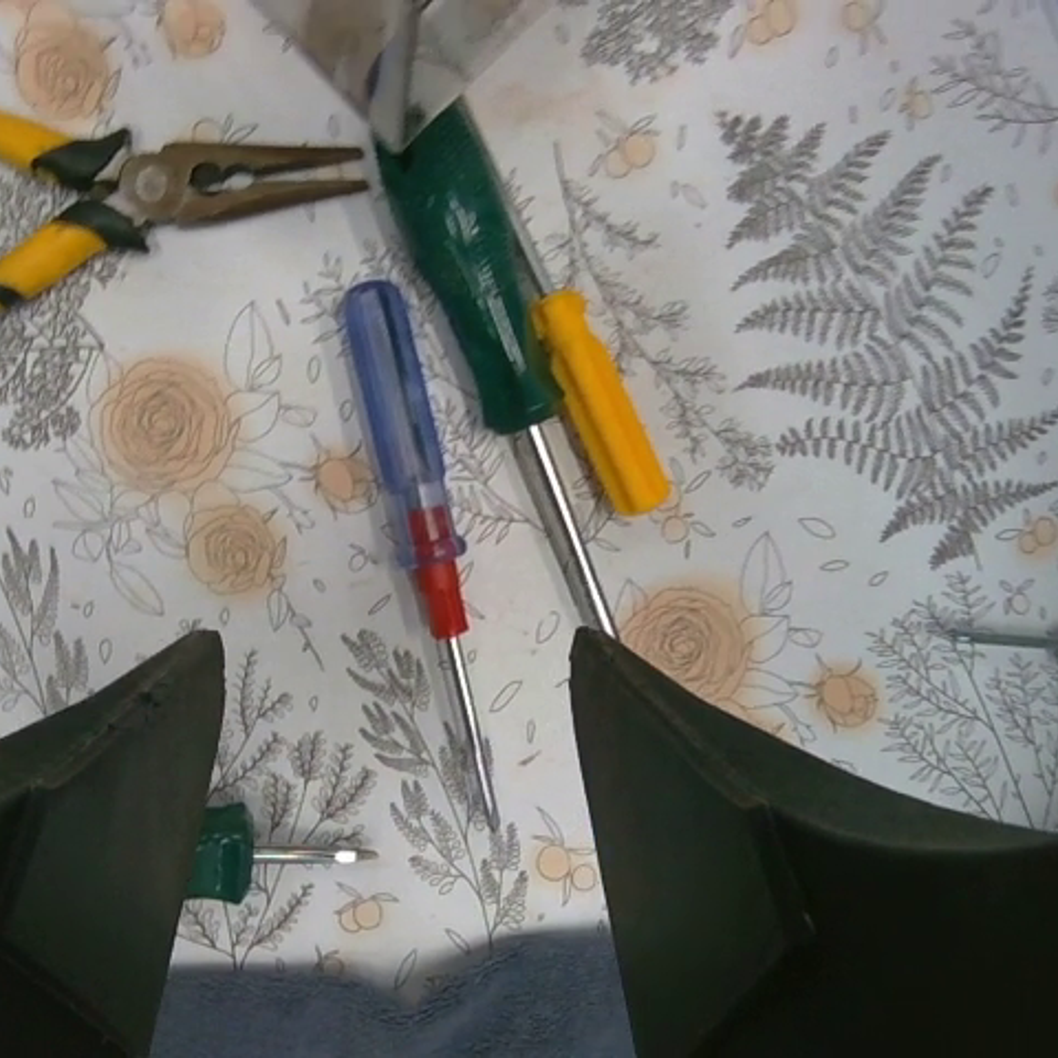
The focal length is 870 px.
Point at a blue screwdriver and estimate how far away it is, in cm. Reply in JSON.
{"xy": [406, 446], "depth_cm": 24.4}
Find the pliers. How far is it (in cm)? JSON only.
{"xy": [175, 186], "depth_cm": 24.1}
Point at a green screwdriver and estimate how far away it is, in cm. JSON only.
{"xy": [223, 860], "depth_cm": 23.9}
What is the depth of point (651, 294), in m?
0.263
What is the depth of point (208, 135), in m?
0.252
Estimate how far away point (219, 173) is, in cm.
24.6
